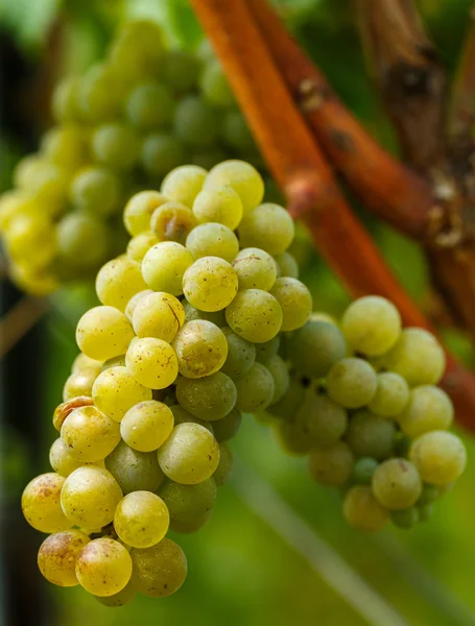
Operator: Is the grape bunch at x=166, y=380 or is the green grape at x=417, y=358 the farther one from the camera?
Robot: The green grape.
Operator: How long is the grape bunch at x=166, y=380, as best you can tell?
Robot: 11cm.
